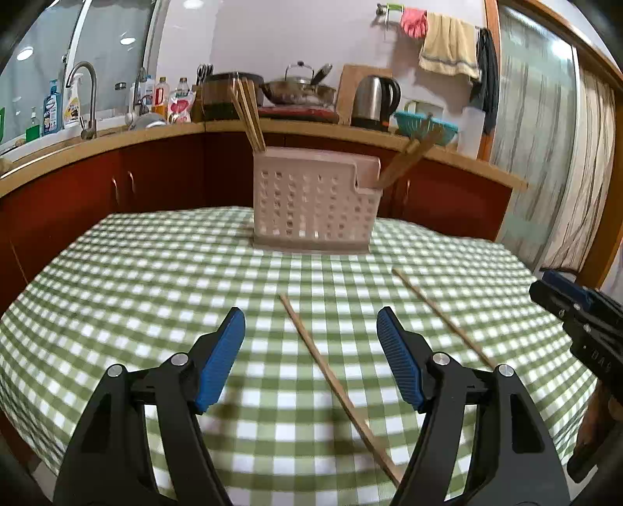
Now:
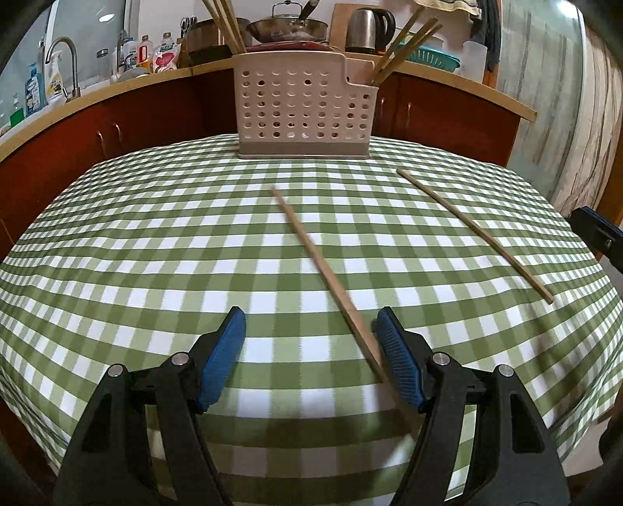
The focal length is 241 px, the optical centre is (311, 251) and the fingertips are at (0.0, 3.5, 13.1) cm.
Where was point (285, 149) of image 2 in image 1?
[296, 245]
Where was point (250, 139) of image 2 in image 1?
[265, 233]
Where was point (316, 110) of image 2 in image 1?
[325, 213]
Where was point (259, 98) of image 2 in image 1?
[275, 197]
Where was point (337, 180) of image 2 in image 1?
[340, 285]
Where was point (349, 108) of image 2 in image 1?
[354, 211]
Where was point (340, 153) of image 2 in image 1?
[343, 249]
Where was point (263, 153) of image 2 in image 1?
[275, 246]
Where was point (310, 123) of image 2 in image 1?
[319, 224]
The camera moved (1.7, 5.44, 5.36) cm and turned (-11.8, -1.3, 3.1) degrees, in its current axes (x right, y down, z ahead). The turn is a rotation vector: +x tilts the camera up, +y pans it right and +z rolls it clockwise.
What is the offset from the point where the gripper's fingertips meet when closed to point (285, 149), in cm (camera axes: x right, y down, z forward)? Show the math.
Match in image 1: (296, 245)
Lens distortion: too large to triangulate
Depth ≈ 29.6 cm
Right of the camera ≈ -3.4 cm
Down from the camera ≈ -13.5 cm
Offset = (right, down, depth) - fingertips = (-3.4, -13.5, 29.6) - (0.0, 3.5, 13.1) = (-3.4, -17.0, 16.5) cm
Is that point where the fingertips would close? no
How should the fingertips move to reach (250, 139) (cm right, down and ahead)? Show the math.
Match in image 1: (265, 233)
Lens distortion: too large to triangulate
Depth ≈ 28.6 cm
Right of the camera ≈ -8.1 cm
Down from the camera ≈ -14.8 cm
Offset = (right, down, depth) - fingertips = (-8.1, -14.8, 28.6) - (0.0, 3.5, 13.1) = (-8.1, -18.3, 15.5) cm
Is that point where the fingertips would close? no
